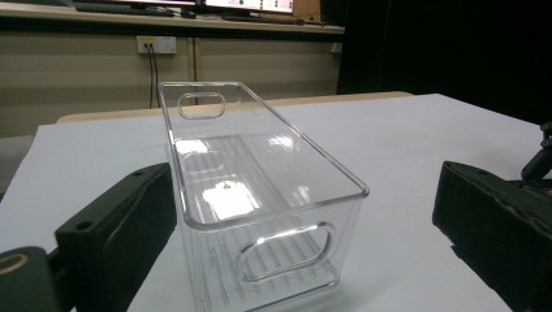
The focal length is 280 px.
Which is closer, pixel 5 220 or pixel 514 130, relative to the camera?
pixel 5 220

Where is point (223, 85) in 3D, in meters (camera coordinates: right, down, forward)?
(-0.064, -0.086, 0.341)

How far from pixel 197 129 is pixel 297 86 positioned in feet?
5.368

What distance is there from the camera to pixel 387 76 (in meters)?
1.590

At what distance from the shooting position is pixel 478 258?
0.256ft

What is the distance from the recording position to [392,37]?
1.489 m

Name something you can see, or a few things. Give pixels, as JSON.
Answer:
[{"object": "clear bin", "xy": [261, 195]}]

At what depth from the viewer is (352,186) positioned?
6.58 inches

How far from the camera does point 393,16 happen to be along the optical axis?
4.714 ft

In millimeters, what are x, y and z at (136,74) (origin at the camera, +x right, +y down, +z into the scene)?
(-677, -394, 1356)

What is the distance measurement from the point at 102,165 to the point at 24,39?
1226 millimetres

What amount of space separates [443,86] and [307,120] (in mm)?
1279

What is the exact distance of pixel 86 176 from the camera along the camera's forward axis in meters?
0.283

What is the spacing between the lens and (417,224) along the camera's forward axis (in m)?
0.251

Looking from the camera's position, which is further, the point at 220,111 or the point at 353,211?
the point at 220,111

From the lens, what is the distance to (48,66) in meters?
1.175

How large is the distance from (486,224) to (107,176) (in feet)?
1.017

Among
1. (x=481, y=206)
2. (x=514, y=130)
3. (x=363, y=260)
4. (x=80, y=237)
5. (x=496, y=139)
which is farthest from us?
(x=514, y=130)
